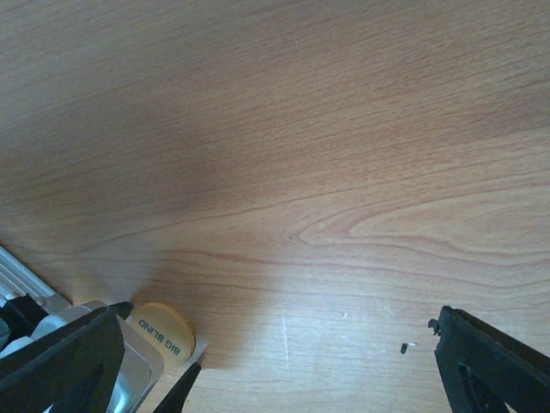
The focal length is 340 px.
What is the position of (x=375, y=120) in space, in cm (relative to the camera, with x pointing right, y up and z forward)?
(4.6, 4.0, 15.6)

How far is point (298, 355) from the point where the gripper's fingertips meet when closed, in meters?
0.12

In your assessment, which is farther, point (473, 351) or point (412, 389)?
point (412, 389)

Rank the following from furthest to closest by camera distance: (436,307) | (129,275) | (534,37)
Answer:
(129,275)
(436,307)
(534,37)

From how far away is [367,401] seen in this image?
0.632 ft

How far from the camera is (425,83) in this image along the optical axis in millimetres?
146

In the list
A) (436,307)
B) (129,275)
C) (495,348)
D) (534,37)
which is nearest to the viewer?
(495,348)

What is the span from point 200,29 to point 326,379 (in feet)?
0.68

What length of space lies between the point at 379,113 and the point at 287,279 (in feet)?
0.33

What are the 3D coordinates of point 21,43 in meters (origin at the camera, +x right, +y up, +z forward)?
(-0.161, 0.103, 0.212)

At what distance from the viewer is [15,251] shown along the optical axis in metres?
0.26

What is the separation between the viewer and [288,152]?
6.82 inches

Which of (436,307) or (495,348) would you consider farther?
(436,307)

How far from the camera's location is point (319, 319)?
0.623ft

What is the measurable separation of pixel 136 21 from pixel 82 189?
0.11 metres

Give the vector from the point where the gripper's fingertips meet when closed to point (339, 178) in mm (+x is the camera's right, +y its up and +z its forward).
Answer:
(31, 47, 73)

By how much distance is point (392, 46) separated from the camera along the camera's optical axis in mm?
147

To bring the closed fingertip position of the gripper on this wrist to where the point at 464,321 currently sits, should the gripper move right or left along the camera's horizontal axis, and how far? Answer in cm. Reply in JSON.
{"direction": "right", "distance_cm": 4.4}

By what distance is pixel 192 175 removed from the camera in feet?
0.64

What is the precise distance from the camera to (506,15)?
13.2 centimetres

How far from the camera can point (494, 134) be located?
0.14 m

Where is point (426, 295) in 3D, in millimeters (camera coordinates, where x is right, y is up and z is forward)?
(76, -45, 168)

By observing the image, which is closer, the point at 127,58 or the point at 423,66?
the point at 423,66

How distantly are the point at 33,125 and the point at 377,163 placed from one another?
0.732ft

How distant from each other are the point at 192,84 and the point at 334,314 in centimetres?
14.8

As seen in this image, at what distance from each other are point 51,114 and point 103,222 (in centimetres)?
7.7

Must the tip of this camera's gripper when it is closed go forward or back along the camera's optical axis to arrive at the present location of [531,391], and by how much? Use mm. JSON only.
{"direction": "back", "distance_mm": 36}
